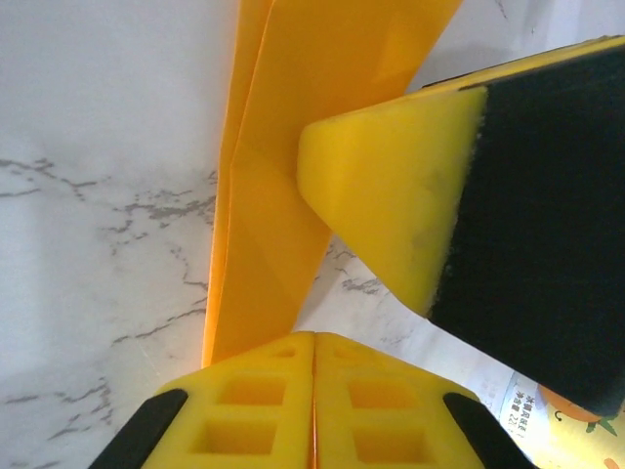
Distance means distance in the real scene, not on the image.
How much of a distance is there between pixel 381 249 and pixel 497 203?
0.064 ft

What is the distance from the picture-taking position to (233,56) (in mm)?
70

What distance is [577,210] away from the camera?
0.044 m

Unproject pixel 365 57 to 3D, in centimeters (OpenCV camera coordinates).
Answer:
(1.3, -4.0, 8.8)

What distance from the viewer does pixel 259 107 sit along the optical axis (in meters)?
0.074

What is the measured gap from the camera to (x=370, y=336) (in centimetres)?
11.8

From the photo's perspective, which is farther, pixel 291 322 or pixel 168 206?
pixel 291 322

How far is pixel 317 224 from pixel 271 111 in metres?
0.027

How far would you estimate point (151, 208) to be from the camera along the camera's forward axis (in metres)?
0.066

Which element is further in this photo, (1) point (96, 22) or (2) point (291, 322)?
(2) point (291, 322)

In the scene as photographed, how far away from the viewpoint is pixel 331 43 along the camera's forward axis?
3.17 inches

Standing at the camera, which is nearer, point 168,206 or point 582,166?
point 582,166

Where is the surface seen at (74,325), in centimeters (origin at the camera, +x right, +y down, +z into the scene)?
(-3.8, 1.5, 6.2)

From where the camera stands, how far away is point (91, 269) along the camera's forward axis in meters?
0.061

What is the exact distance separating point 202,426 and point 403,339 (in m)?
0.090

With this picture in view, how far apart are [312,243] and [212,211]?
0.026 metres

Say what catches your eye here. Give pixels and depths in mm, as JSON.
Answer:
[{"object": "folded paper", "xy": [265, 195], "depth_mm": 79}]

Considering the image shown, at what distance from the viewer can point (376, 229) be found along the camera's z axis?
62 millimetres
